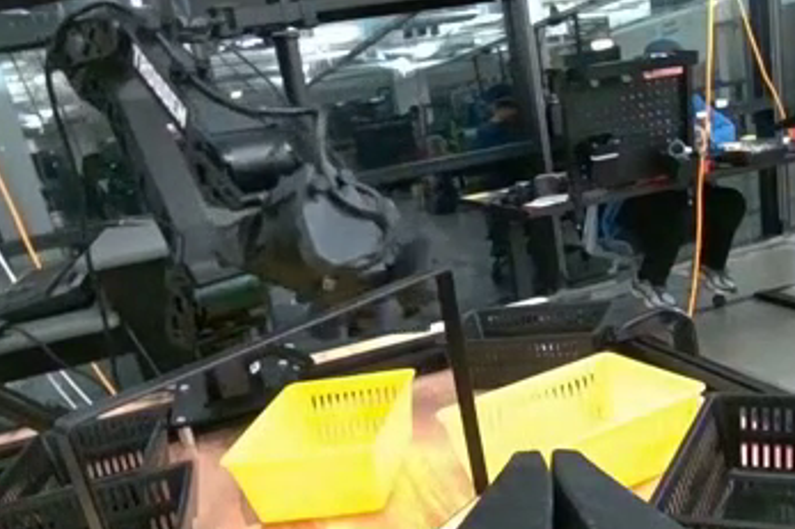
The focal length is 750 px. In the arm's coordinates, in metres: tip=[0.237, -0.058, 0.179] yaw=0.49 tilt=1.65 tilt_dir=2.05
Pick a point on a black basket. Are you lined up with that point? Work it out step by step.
Black basket: pixel (784, 477)
Where the gripper would land if lowered vertically: below the picture
Gap right in the picture ≈ 0.156 m
Gap up in the picture ≈ 0.337 m
Picture right, in the arm's axes = (cos(yaw), sin(yaw)) = (cos(0.49), sin(0.49)) = (0.882, 0.471)
Picture up, in the arm's axes = (-sin(yaw), cos(yaw)) = (-0.471, 0.882)
Move = gap right * picture right + gap up * picture up = 0.156 * (0.882, 0.471) + 0.337 * (-0.471, 0.882) = (-0.021, 0.371) m
Target = tip + move = (0.237, -0.058) + (-0.021, 0.371) = (0.216, 0.313) m
Length of the move = sqrt((-0.021)^2 + 0.371^2) = 0.372 m
Lined up (within 0.02 m)? 0.372 >= 0.02, so no
